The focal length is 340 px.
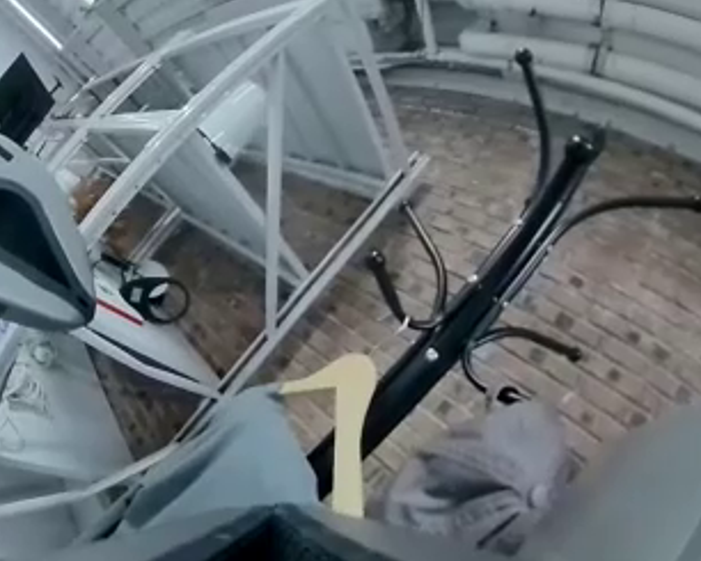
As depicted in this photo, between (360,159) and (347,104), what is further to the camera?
(360,159)

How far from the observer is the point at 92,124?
3.381 feet

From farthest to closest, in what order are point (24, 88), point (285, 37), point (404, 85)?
point (24, 88)
point (404, 85)
point (285, 37)

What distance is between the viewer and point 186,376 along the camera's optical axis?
812mm

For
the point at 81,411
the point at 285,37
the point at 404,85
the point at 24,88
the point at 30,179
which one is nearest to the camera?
the point at 30,179

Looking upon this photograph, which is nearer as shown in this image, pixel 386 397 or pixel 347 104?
pixel 386 397

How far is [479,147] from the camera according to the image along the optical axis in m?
1.24

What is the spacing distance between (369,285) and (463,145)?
0.66 m

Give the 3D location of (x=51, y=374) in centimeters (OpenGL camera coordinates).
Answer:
(-99.6, -29.6, -86.5)

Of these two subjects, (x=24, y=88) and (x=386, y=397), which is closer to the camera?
(x=386, y=397)

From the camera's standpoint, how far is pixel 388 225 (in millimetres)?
1180

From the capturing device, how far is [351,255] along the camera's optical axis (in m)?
1.16

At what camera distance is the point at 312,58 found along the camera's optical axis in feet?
2.78

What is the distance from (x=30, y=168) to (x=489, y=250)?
104.5 centimetres

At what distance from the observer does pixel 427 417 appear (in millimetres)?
821

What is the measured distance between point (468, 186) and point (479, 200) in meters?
0.07

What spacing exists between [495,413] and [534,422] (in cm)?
3.4

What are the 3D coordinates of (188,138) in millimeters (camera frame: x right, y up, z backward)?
(-308, 292, -625)

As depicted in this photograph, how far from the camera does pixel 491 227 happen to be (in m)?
1.05

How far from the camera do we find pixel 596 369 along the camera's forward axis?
29.89 inches

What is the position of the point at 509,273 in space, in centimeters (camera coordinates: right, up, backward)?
(18.5, 1.1, -40.0)

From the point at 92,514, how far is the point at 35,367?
0.54 metres

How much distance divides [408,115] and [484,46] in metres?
0.42
